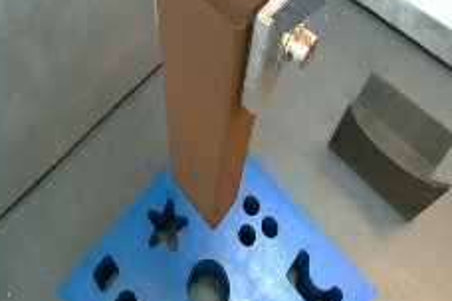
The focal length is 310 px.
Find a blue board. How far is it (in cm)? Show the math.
Location: (292, 296)
Opposite edges: (84, 260), (347, 260)
Apparent size = 347 - 84 = 263 px
True size ≈ 27.0 cm
Distance = focal length * true size / apparent size = 310 * 27.0 / 263 = 31.8 cm
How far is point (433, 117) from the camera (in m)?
0.41
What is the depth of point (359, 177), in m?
0.41
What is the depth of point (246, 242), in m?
0.36
